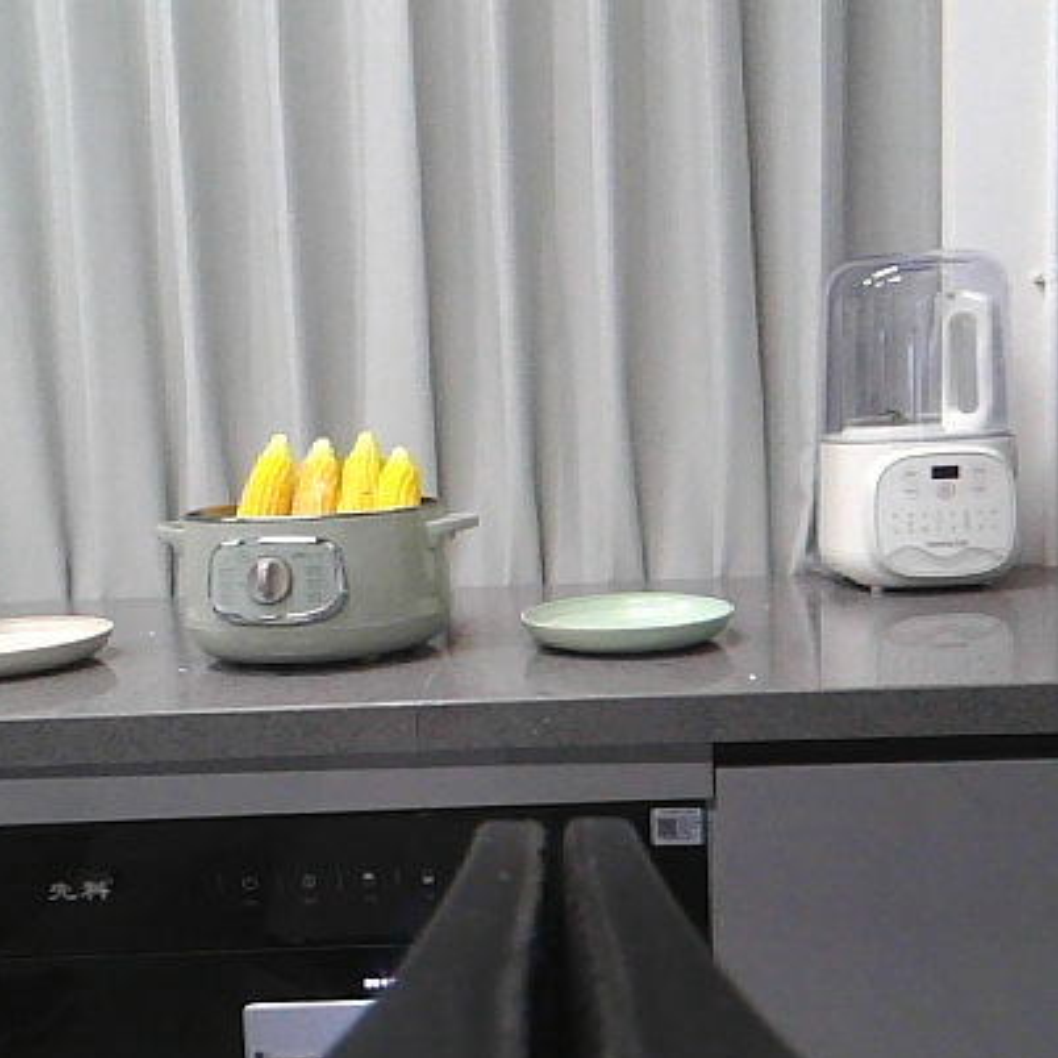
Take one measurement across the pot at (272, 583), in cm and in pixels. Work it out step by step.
Actual span: about 24.0 cm
Endpoints: (176, 586), (449, 579)
Span in pixels = sqrt((449 - 176)^2 + (586 - 579)^2) = 273 px
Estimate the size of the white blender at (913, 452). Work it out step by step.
Actual span: about 35.4 cm
Endpoints: (907, 257), (918, 586)
Span in pixels = sqrt((918 - 907)^2 + (586 - 257)^2) = 329 px
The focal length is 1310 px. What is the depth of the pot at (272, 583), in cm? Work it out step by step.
Depth = focal length * actual span / span in pixels = 1310 * 24.0 / 273 = 115.2 cm
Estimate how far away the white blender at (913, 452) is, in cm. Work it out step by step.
Depth = focal length * actual span / span in pixels = 1310 * 35.4 / 329 = 141.0 cm
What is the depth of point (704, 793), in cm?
102.1
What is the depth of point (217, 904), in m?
1.045
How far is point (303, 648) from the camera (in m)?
1.114
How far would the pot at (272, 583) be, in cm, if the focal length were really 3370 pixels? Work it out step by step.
Depth = focal length * actual span / span in pixels = 3370 * 24.0 / 273 = 296.3 cm
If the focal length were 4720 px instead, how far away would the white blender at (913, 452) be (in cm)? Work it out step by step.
Depth = focal length * actual span / span in pixels = 4720 * 35.4 / 329 = 507.9 cm
